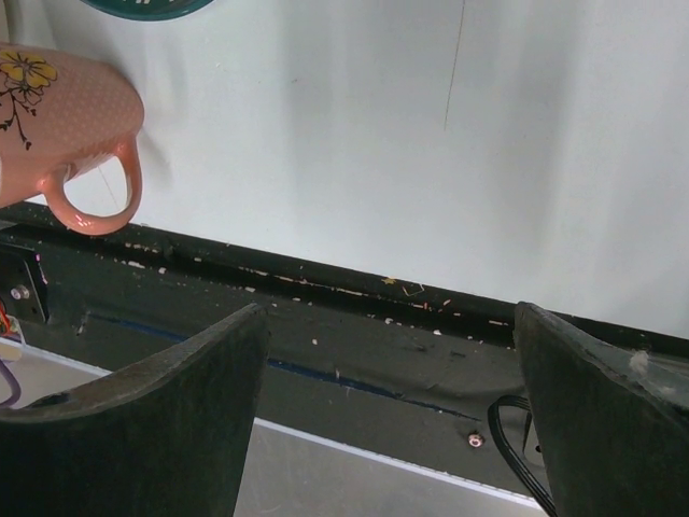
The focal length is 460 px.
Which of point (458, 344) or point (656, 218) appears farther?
point (458, 344)

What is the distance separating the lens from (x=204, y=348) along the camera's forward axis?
0.350 ft

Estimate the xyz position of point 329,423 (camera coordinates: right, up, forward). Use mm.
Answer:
(-10, -126, 355)

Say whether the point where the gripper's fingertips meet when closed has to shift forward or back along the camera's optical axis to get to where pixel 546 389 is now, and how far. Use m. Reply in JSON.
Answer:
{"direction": "back", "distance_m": 0.034}

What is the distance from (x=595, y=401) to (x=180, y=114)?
28.9cm

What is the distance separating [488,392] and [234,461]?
0.691 ft

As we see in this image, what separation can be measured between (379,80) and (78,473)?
0.222 m

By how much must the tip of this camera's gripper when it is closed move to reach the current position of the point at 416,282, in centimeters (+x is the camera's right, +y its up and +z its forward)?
(2.9, 0.3, 13.5)

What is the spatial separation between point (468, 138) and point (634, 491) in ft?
0.632

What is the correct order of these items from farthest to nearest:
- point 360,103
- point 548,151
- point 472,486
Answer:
1. point 472,486
2. point 360,103
3. point 548,151

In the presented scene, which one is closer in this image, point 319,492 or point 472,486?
point 472,486

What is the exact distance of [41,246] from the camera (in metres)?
0.408

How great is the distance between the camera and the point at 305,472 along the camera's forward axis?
15.51 inches

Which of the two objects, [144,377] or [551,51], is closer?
[144,377]

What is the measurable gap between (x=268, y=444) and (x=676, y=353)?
31.3cm

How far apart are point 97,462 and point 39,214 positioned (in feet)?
1.392

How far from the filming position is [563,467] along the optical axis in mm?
104

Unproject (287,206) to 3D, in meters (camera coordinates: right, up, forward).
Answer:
(-0.035, 0.033, 0.298)

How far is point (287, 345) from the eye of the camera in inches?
13.50

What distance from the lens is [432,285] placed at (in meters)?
0.280

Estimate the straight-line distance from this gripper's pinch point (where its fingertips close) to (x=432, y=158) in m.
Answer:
0.126

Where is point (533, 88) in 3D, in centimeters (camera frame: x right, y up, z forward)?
(9.1, 8.1, 21.3)

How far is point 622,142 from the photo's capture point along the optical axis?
206 millimetres

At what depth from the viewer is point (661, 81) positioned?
0.191 metres

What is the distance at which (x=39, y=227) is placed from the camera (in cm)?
42.6

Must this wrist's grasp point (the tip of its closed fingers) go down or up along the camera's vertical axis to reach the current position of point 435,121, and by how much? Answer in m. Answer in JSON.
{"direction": "up", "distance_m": 0.090}

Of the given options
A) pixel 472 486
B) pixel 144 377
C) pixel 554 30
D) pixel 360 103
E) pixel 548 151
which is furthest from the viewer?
pixel 472 486
